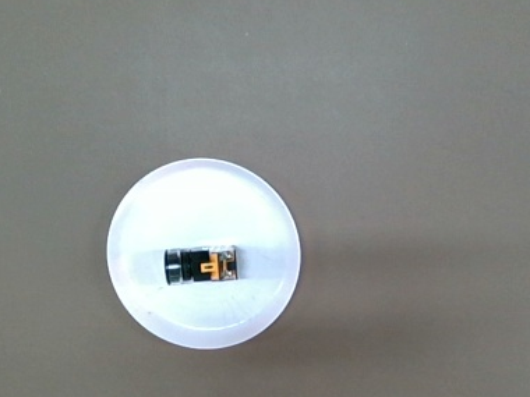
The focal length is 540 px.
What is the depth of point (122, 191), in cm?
52.5
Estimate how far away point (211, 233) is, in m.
0.526
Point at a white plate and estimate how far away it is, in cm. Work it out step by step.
Pixel: (191, 202)
Edge pixels: (108, 254), (299, 254)
Size in the image = 299 - 108 = 191 px
True size ~ 18.6 cm
Depth = focal length * true size / size in the image = 540 * 18.6 / 191 = 52.6 cm
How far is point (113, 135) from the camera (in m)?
0.515
